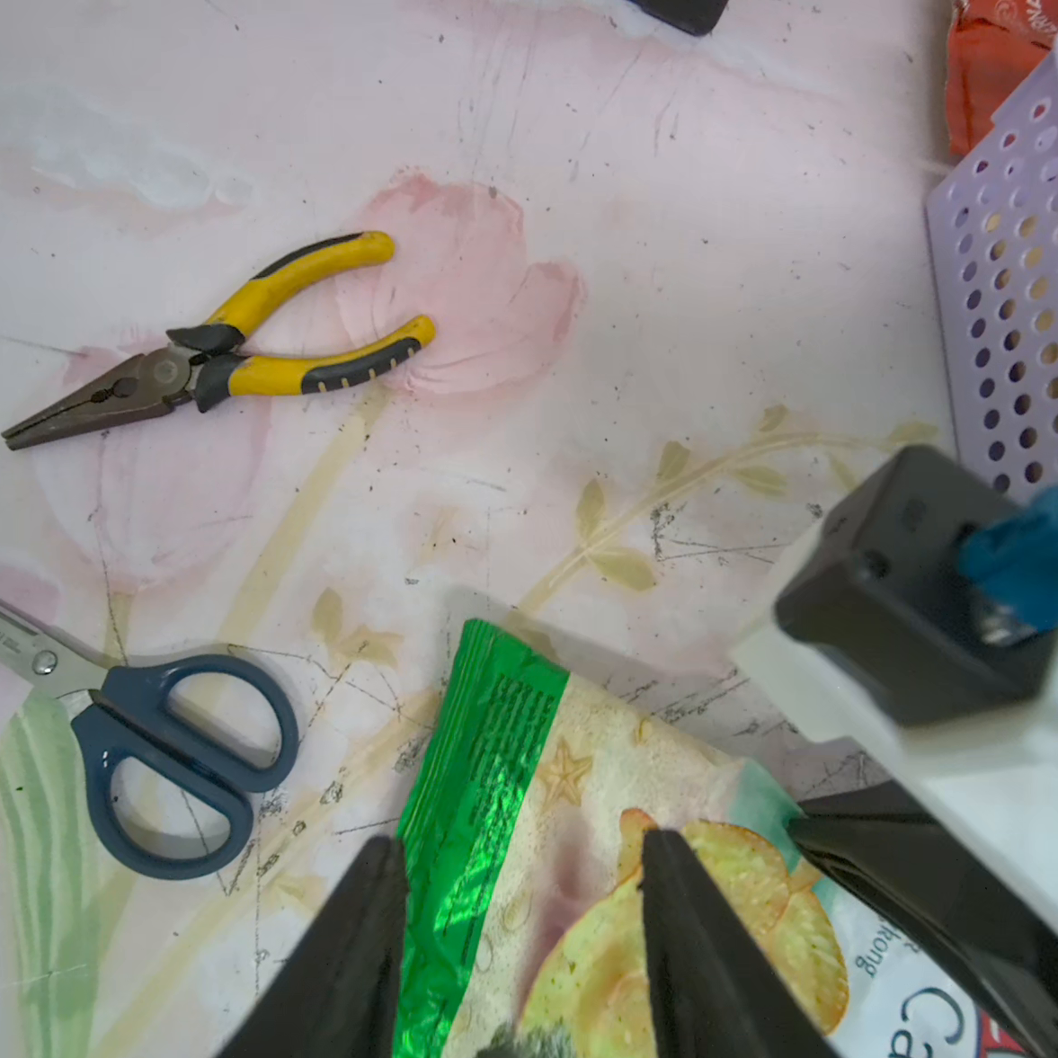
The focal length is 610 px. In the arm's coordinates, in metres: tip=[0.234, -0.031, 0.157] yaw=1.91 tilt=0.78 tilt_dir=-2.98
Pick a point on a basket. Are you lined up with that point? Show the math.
Basket: pixel (1035, 282)
Going straight down, the gripper lands at: (466, 785)
Offset right in the picture ≈ 0.234 m
Offset up in the picture ≈ 0.187 m
Picture right, in the arm's axes = (cos(yaw), sin(yaw)) = (cos(1.91), sin(1.91)) = (-0.333, 0.943)
Picture up, in the arm's axes = (-sin(yaw), cos(yaw)) = (-0.943, -0.333)
Move = offset right * picture right + offset up * picture up = 0.234 * (-0.333, 0.943) + 0.187 * (-0.943, -0.333) = (-0.254, 0.158) m
Goal = tip + move = (0.234, -0.031) + (-0.254, 0.158) = (-0.020, 0.127) m
Length of the move = sqrt((-0.254)^2 + 0.158^2) = 0.299 m
Lined up (within 0.02 m)? 0.299 >= 0.02, so no
